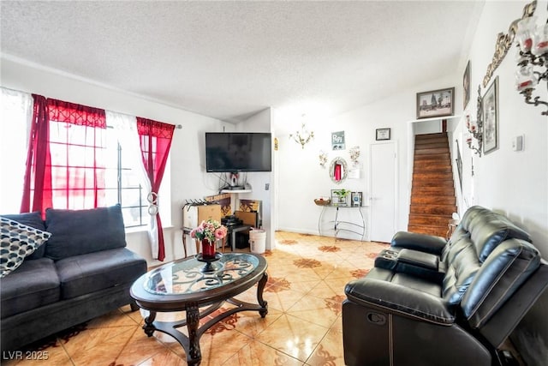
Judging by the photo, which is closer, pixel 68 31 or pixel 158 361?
pixel 158 361

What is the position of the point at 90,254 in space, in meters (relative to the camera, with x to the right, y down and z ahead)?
(-1.94, 0.75, 2.54)

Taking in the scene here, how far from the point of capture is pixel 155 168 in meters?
3.60

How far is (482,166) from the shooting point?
2.75 meters

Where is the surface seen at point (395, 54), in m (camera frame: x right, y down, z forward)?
(1.62, -1.72, 3.22)

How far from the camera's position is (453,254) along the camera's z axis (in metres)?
1.96

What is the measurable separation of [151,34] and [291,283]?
3.10m

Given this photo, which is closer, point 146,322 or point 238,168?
point 146,322

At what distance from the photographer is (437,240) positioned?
2.57 m

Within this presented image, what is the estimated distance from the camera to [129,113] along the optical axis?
3357 millimetres

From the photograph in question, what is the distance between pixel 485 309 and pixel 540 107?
1182 millimetres

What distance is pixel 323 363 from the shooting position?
171 cm

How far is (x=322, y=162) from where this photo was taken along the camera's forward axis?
555 cm

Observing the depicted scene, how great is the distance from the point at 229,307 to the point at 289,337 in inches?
30.6

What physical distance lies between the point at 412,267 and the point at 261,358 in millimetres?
1466

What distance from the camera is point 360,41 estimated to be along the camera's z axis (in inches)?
110

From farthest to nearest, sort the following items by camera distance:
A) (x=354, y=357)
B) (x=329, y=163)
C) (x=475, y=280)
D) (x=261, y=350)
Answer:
(x=329, y=163) > (x=261, y=350) > (x=354, y=357) > (x=475, y=280)

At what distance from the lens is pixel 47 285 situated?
1.91 m

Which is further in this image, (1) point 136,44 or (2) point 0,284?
(1) point 136,44

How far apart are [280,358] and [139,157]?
3021 millimetres

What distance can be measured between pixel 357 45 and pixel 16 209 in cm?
414

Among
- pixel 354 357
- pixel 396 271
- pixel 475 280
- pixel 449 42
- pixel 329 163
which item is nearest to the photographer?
pixel 475 280

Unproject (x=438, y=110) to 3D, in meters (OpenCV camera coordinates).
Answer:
(2.98, -1.32, 4.36)
